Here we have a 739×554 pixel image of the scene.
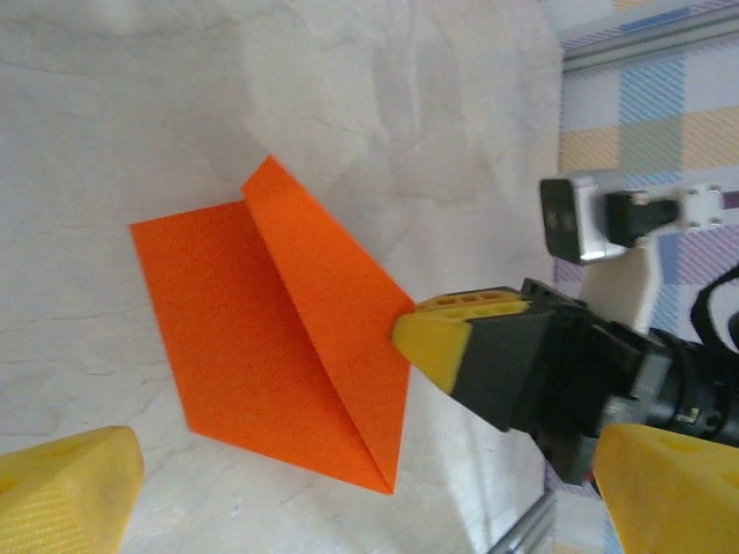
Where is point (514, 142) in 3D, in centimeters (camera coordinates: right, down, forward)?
(18.6, -16.8, 55.6)

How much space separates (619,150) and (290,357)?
730 mm

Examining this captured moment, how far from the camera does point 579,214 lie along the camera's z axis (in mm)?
205

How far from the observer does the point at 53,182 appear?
0.163m

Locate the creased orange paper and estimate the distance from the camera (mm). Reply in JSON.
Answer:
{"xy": [254, 335], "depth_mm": 215}

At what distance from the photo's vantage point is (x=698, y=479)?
0.220 feet

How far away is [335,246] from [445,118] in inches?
10.15

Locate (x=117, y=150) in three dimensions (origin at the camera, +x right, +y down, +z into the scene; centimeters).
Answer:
(-9.9, -5.1, 18.0)

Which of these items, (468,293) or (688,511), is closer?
(688,511)

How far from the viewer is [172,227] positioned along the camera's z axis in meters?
0.199

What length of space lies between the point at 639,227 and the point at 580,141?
664 mm

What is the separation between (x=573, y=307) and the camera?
20.5 cm

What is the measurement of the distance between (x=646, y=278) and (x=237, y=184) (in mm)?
199

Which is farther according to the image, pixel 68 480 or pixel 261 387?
pixel 261 387

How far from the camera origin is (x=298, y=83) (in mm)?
260

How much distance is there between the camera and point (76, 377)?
171 mm

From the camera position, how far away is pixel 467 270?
0.451 meters

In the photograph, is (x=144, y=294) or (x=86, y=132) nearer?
(x=86, y=132)
